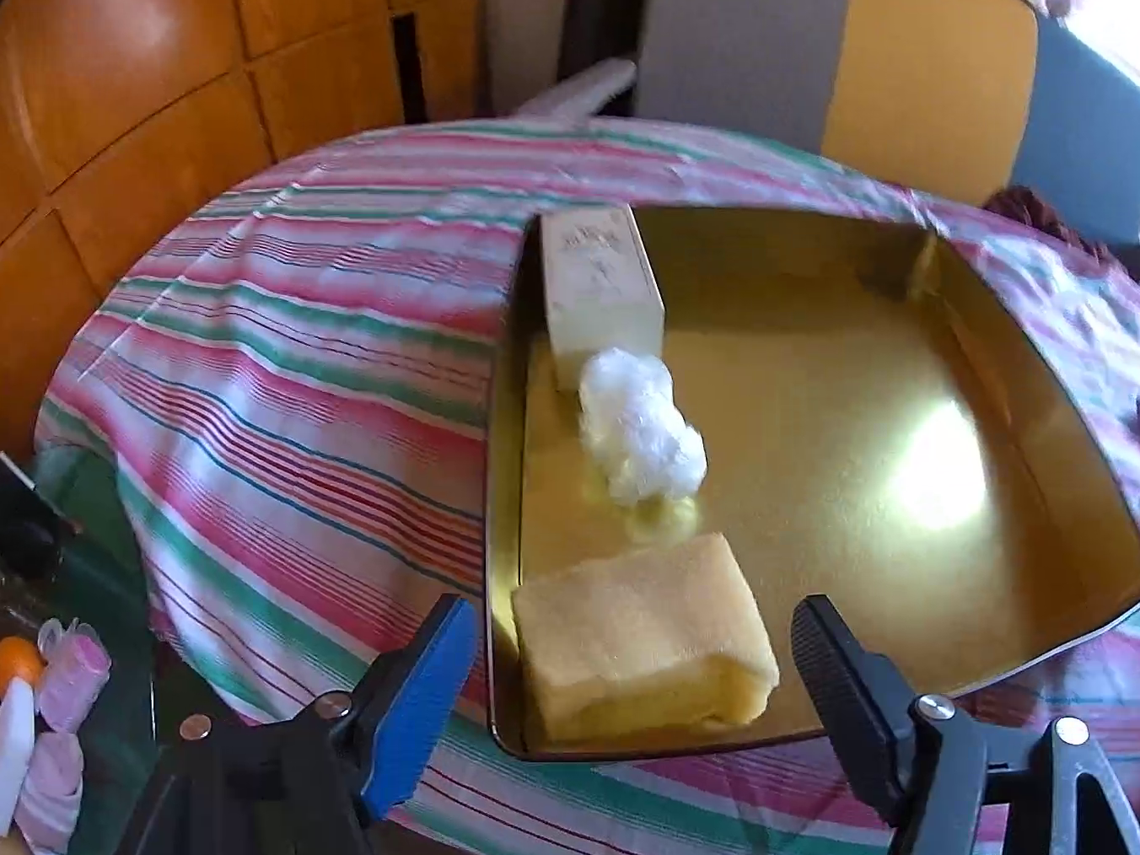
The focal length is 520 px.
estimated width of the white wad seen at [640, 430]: 4.0 centimetres
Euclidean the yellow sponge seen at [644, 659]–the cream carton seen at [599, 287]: 16.3 centimetres
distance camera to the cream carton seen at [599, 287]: 22.6 centimetres
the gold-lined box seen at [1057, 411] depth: 20.0 centimetres
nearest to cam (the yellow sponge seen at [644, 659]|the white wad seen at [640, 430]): the yellow sponge
